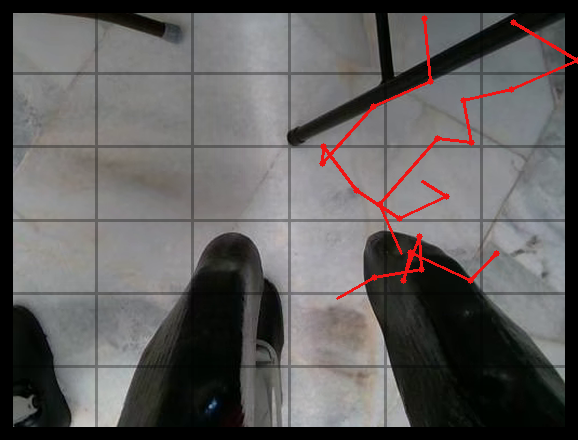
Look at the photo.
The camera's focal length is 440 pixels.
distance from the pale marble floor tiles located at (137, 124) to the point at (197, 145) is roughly 0.096 metres
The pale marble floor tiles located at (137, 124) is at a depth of 0.645 metres.
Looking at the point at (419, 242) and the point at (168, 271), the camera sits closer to the point at (419, 242).
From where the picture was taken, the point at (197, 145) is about 0.646 metres away.
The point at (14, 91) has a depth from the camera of 0.642 metres.
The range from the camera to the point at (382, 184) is 0.655 metres.
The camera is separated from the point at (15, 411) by 0.532 metres.
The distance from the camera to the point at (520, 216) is 0.670 metres.
